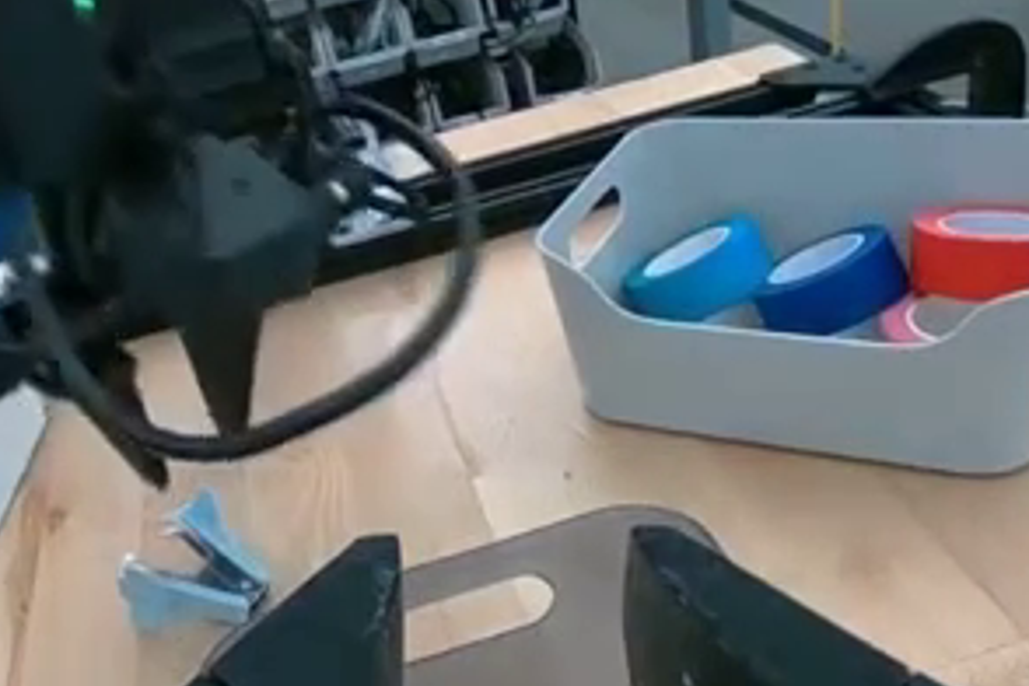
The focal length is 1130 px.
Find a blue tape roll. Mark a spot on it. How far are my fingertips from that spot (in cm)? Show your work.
Where the fingertips would meet: pixel (509, 572), depth ≈ 10.9 cm
Blue tape roll: pixel (834, 285), depth ≈ 46.1 cm
Forward = object depth − fingertip depth = 46.1 − 10.9 = 35.2 cm
Right of the fingertips ≈ 16.7 cm
Down from the fingertips ≈ -5.7 cm
Straight-line distance = √(forward² + right² + down²) = √(35.2² + 16.7² + (-5.7)²) = 39.4 cm
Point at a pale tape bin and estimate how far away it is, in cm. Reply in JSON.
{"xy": [943, 407], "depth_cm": 38.9}
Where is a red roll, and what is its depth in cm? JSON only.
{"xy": [992, 250], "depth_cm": 42.9}
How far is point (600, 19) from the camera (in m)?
3.389
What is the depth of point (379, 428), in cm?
51.4
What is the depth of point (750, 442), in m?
0.445
